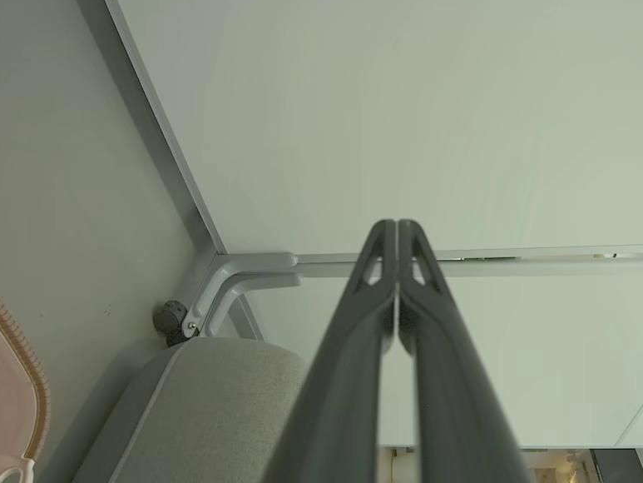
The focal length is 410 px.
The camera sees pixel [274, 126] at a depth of 724mm.
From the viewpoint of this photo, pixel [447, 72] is 605mm away.
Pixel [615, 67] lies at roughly 543mm from the camera.
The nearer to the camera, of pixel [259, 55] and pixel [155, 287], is pixel [259, 55].
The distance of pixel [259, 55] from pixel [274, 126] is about 123mm.
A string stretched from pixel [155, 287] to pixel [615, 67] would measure 900mm.
